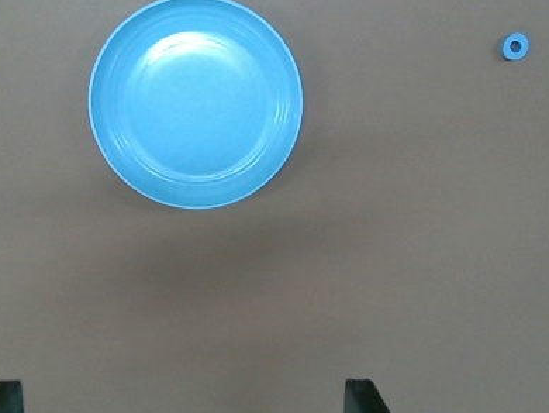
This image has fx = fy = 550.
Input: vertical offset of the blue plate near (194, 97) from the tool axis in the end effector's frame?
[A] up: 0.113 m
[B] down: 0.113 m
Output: [A]
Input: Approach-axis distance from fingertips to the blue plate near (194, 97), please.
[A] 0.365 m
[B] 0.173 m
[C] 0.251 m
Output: [A]
